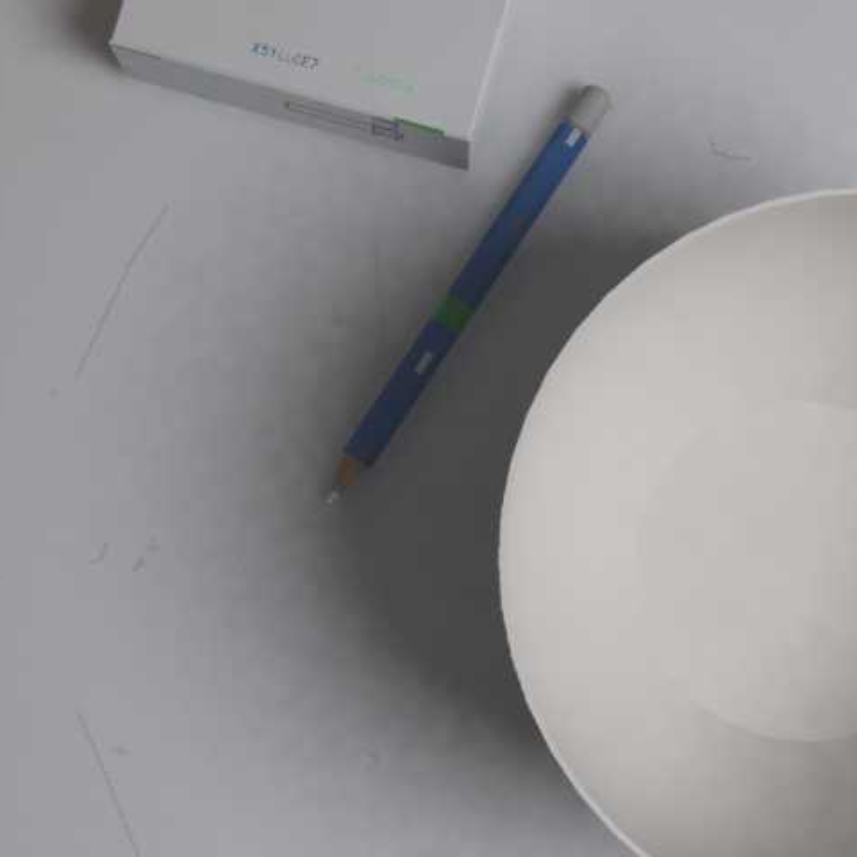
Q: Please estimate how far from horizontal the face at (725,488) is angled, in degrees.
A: 0
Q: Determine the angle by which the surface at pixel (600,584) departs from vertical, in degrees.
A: 50
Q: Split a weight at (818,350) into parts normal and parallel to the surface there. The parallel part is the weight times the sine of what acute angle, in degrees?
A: 42
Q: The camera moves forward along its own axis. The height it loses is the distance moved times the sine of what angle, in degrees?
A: 84
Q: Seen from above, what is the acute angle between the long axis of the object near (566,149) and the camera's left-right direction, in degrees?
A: 57
